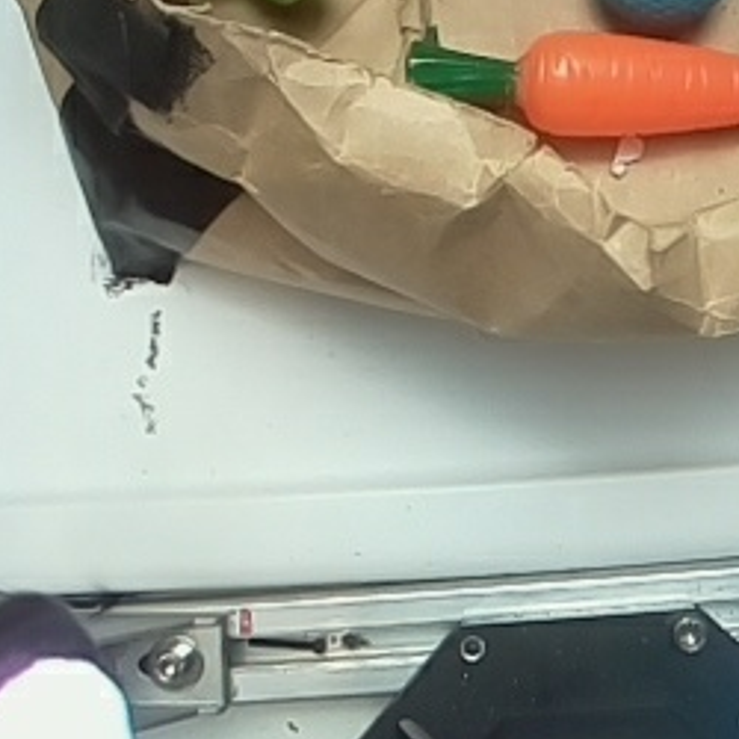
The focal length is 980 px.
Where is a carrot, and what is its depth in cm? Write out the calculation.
Pixel: (577, 87)
Opposite edges: (627, 135), (628, 37)
Size in pixels = sqrt((628 - 627)^2 + (135 - 37)^2) = 98 px
True size: about 2.7 cm
Distance = focal length * true size / size in pixels = 980 * 2.7 / 98 = 27.0 cm
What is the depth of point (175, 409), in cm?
28.8
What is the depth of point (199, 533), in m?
0.284
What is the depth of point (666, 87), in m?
0.275
